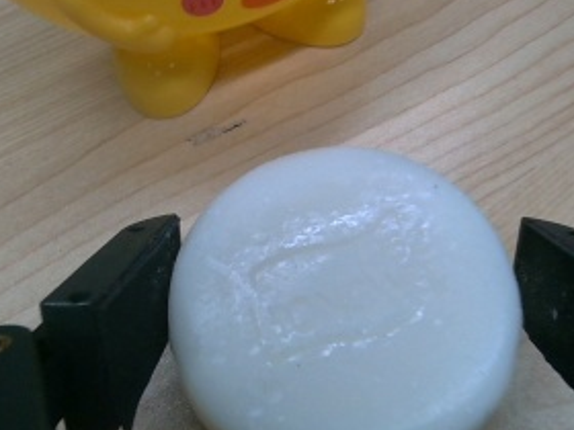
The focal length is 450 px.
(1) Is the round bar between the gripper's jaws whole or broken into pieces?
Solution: The round bar is whole.
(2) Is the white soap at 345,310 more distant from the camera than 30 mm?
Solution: yes
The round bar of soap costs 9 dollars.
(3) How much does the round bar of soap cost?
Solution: The round bar of soap costs 9 dollars.
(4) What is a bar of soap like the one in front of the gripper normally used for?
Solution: It is normally used for washing hands or the body.
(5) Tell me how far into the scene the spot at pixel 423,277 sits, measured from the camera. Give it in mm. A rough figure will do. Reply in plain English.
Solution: About 73 mm.
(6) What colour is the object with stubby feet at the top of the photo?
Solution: Yellow
